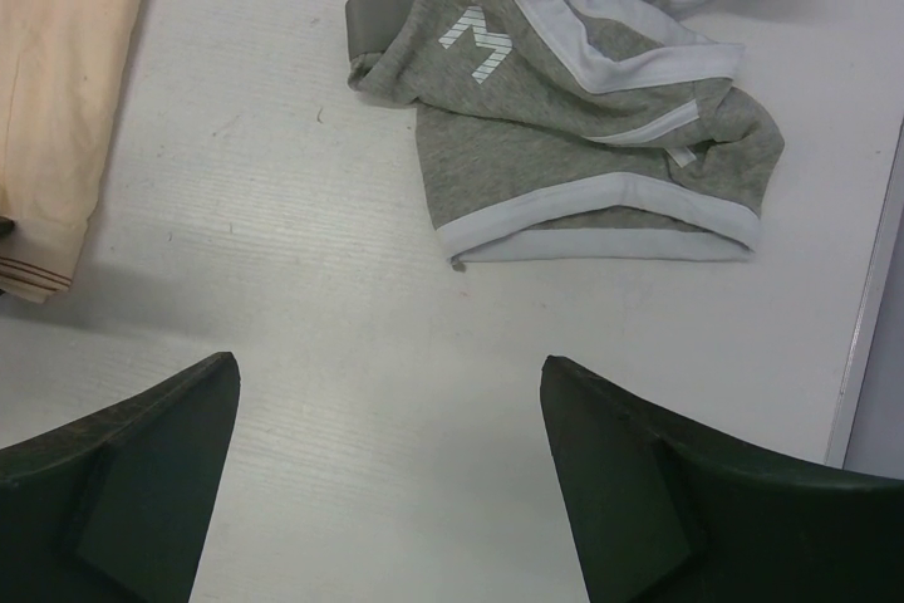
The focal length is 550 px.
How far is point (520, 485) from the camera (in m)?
0.318
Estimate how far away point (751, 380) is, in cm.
31.0
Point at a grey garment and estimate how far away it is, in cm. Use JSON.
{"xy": [570, 172], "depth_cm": 30.8}
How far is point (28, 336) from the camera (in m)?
0.339
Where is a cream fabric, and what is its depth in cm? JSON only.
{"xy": [45, 44], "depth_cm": 33.3}
